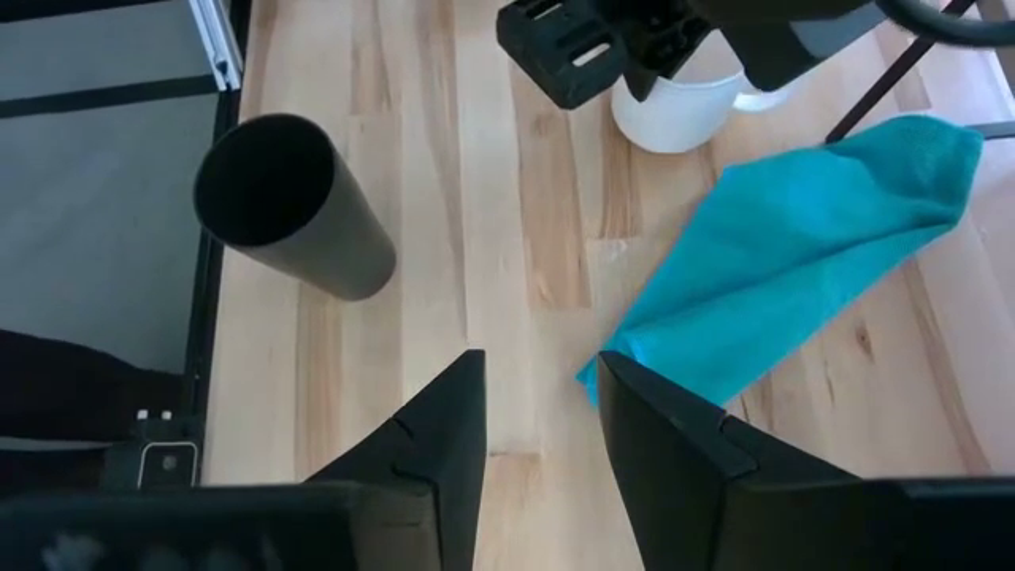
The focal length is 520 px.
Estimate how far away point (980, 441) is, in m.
0.312
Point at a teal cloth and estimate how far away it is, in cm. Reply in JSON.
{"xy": [815, 216], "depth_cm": 34.0}
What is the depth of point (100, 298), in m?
1.222
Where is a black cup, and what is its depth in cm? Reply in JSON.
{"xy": [279, 203], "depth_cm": 31.6}
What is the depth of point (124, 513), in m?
0.034
